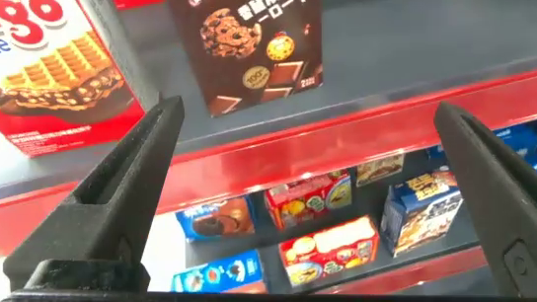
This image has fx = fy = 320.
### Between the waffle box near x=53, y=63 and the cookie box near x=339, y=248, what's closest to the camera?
The waffle box.

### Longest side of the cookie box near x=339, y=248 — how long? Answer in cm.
13.8 cm.

